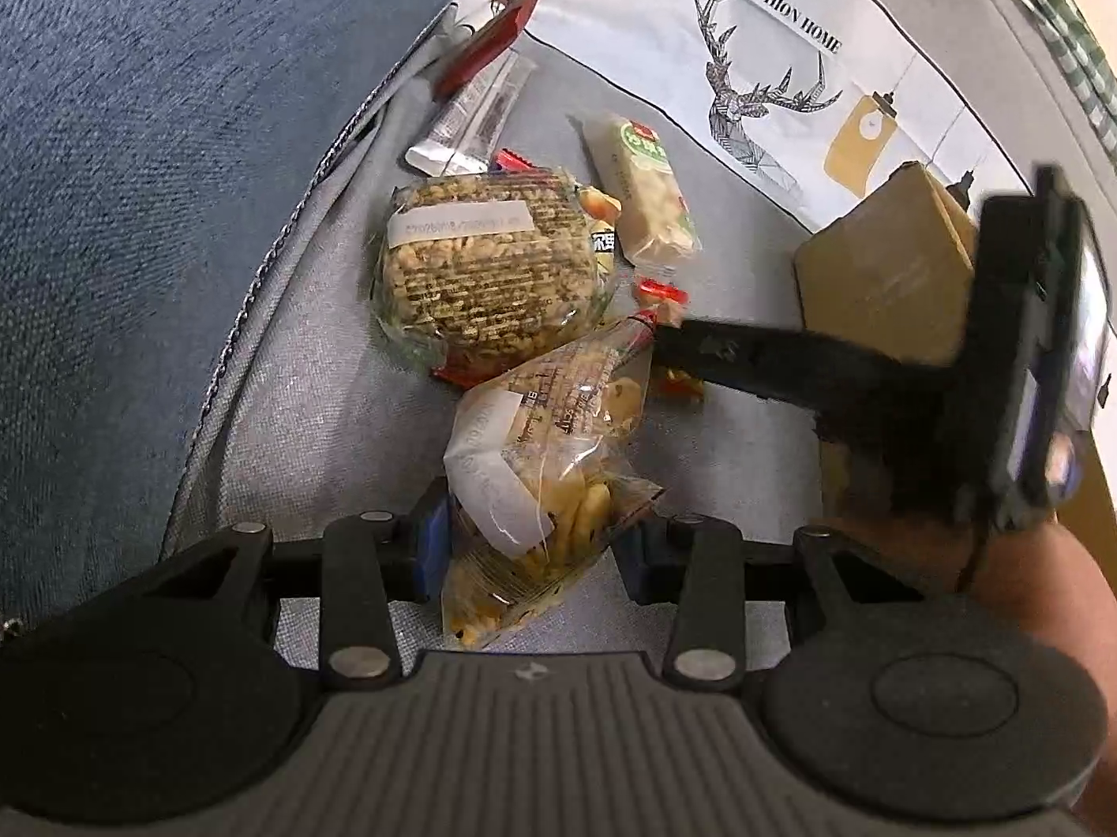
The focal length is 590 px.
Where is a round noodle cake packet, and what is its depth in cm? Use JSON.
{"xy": [489, 264], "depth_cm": 20.1}
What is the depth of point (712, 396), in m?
0.287
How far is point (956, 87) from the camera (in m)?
0.494
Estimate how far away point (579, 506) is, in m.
0.123
